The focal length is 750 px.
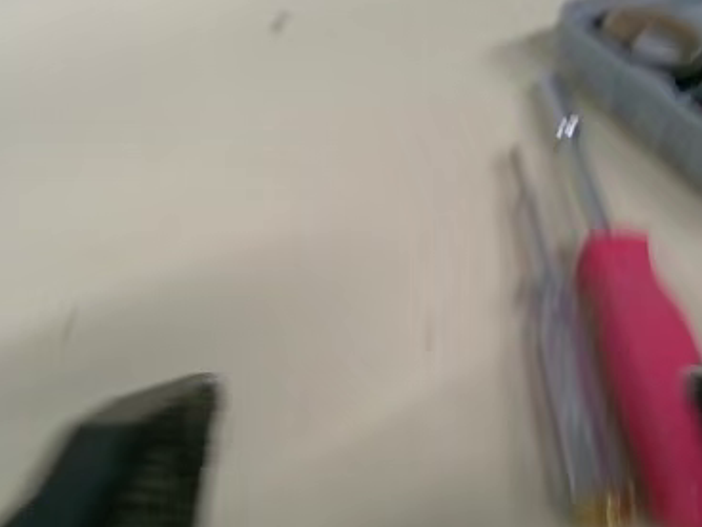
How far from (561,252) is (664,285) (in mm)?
29

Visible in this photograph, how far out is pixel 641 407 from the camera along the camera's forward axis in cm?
15.9

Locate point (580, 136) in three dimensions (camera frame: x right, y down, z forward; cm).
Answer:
(7.4, -4.1, 24.2)

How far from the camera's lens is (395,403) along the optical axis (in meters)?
0.170

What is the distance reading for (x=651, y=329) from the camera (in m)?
0.172

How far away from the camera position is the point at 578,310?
0.189 m

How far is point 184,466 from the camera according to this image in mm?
88

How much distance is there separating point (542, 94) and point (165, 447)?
0.211 m

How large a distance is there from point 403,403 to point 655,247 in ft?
0.302

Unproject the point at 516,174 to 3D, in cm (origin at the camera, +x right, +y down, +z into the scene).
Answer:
(5.0, -2.7, 22.9)

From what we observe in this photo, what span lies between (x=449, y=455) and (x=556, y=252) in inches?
2.85

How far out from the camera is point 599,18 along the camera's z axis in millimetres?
264

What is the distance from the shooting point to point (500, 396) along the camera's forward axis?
174 mm

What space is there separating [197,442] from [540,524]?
0.285 feet

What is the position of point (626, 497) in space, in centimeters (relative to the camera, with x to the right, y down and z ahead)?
(5.7, 4.9, 15.0)

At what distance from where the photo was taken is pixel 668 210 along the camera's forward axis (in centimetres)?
22.1

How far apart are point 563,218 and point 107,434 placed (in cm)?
16.9

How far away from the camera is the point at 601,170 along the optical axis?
234mm
